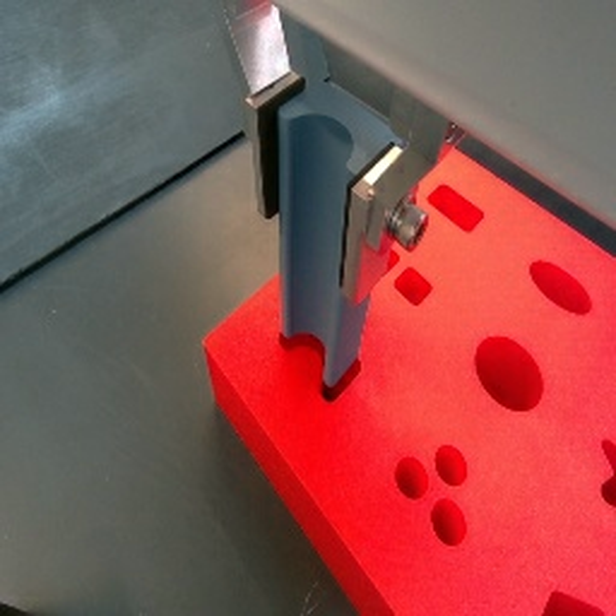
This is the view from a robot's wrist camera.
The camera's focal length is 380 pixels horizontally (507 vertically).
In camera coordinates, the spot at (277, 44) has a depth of 13 centimetres.
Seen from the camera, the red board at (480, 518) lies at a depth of 16 centimetres.
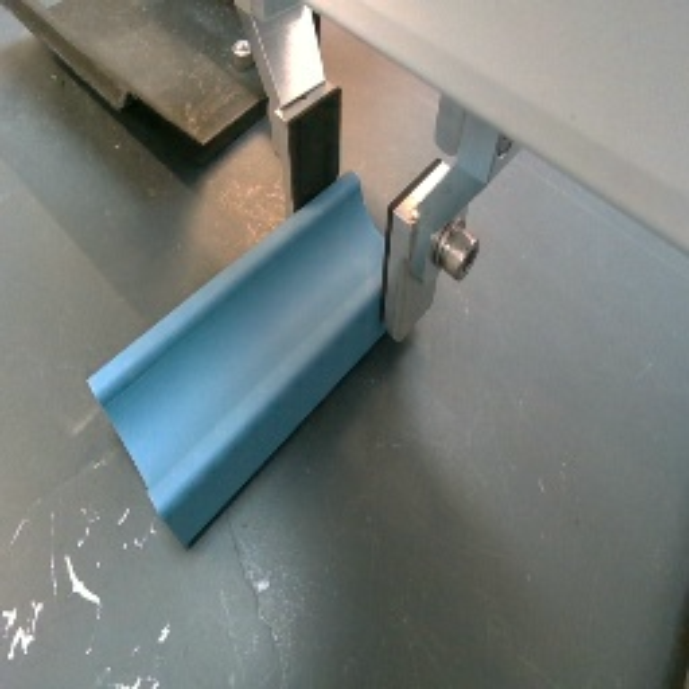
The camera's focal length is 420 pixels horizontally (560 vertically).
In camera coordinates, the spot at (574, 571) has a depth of 12 centimetres.
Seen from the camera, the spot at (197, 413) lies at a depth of 12 centimetres.
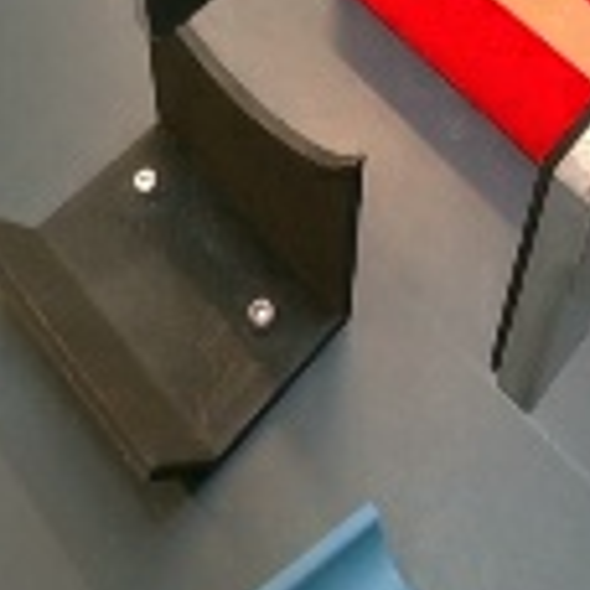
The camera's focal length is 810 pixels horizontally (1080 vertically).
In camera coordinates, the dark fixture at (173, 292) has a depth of 34 centimetres.
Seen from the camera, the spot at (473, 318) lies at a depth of 34 centimetres.
